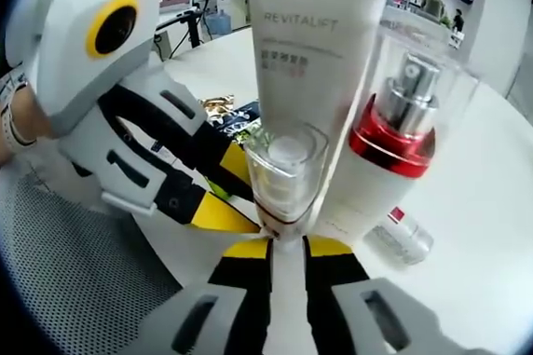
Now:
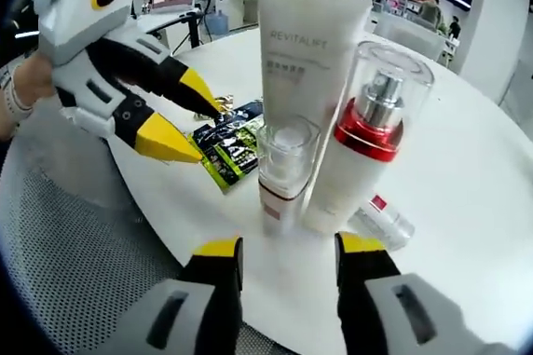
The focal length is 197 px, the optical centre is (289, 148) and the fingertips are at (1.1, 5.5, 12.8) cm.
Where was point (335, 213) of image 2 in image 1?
[348, 231]
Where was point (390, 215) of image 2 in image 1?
[409, 227]
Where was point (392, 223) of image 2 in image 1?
[411, 235]
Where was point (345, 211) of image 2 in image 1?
[360, 228]
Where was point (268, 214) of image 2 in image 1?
[269, 233]
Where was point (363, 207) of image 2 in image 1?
[381, 221]
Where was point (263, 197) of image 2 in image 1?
[261, 217]
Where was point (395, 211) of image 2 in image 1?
[414, 222]
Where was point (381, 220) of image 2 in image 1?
[399, 233]
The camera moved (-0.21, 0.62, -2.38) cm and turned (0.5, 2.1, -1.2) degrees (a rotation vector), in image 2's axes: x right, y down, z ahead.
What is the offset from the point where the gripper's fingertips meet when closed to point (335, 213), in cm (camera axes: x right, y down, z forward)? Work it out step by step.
Match in image 1: (348, 231)
Lens distortion: too large to triangulate
Estimated depth ~ 14.2 cm
Right of the camera ~ 3.6 cm
Down from the camera ~ 5.0 cm
From the fingertips = (right, down, depth) - fingertips = (3.6, 5.0, 14.2) - (1.1, 5.5, 12.8) = (2.5, -0.5, 1.4) cm
Would closing now pinch that exact spot? maybe
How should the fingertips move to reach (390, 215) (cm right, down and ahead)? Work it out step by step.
Match in image 1: (409, 227)
Lens distortion: too large to triangulate
Estimated depth ~ 16.3 cm
Right of the camera ~ 9.7 cm
Down from the camera ~ 6.5 cm
From the fingertips = (right, down, depth) - fingertips = (9.7, 6.5, 16.3) - (1.1, 5.5, 12.8) = (8.6, 1.0, 3.5) cm
Would closing now pinch that exact spot? no
